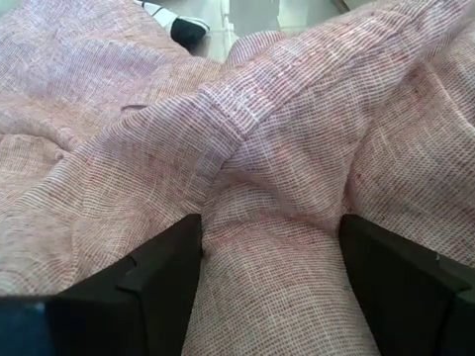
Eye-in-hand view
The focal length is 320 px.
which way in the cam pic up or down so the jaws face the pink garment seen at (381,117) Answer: up
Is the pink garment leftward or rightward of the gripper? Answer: right
